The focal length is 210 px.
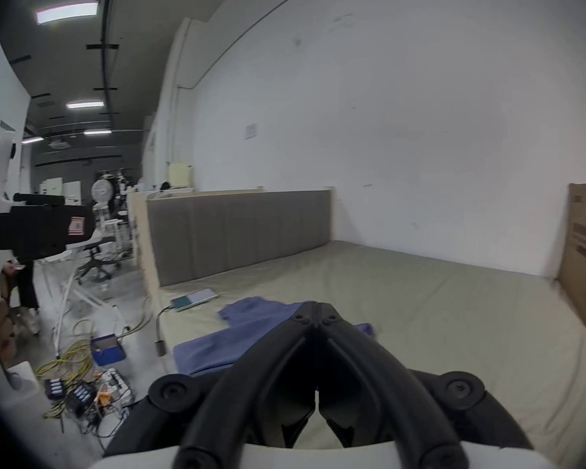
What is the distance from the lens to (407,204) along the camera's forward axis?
1080 mm

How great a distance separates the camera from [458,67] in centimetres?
63.3

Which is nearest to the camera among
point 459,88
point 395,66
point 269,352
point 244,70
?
point 269,352

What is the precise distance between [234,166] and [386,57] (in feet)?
6.873

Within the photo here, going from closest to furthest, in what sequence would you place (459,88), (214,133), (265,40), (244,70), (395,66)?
1. (459,88)
2. (395,66)
3. (265,40)
4. (244,70)
5. (214,133)

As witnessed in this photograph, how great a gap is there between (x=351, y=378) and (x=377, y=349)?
0.015 meters

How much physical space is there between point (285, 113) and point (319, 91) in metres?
0.415

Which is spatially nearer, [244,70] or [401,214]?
[401,214]

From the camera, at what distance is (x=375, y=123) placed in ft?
3.663

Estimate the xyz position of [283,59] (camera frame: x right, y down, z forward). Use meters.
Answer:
(-0.145, -1.745, 1.583)

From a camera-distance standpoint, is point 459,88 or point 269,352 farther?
point 459,88

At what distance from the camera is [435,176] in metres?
0.925

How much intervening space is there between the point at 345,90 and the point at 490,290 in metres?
1.503

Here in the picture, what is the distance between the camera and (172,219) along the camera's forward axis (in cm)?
74.4

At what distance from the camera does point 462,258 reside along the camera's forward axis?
2.889 ft

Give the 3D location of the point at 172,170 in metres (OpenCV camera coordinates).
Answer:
(-2.364, -1.169, 3.474)

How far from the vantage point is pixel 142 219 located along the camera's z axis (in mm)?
665

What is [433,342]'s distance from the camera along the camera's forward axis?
405 millimetres

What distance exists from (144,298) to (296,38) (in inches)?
110.24

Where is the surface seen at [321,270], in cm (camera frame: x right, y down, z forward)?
(13.1, 16.7, 94.3)

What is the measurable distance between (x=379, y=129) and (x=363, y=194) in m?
0.445

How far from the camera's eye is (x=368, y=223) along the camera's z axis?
130.0 cm

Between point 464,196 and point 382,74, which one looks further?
point 382,74
